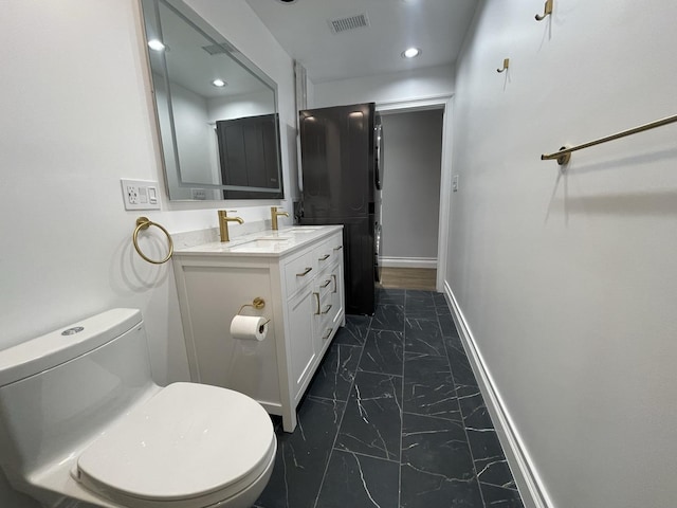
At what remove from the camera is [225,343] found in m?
1.30

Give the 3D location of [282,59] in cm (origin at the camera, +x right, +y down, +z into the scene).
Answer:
(-48, -168, 233)

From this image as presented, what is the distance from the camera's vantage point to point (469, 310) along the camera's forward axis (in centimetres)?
196

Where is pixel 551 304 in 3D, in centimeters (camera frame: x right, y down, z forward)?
(70, 16, 88)

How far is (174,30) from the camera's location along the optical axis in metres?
1.27

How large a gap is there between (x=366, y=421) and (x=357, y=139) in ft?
6.78

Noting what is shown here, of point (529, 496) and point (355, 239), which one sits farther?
point (355, 239)

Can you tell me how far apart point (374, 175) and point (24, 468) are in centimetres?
240

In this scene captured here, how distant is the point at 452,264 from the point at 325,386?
177cm

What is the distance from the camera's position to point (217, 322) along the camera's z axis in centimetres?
129

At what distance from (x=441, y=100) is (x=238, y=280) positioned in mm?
2735

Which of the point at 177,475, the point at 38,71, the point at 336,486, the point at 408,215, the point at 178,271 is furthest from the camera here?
the point at 408,215

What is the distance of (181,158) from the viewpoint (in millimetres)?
1306

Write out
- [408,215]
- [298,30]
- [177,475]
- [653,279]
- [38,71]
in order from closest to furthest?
[653,279], [177,475], [38,71], [298,30], [408,215]

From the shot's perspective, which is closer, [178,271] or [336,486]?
[336,486]

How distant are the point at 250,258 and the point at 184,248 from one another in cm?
40

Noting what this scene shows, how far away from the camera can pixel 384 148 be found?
392 centimetres

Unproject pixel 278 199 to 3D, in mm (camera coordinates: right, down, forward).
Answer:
(-501, -456, 2254)

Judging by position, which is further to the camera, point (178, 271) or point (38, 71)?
point (178, 271)

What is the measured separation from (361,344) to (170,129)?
181 cm

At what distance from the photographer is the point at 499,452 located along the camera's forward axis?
1.19 meters

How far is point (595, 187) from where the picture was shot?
2.29ft

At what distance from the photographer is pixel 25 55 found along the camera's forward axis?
2.56 ft
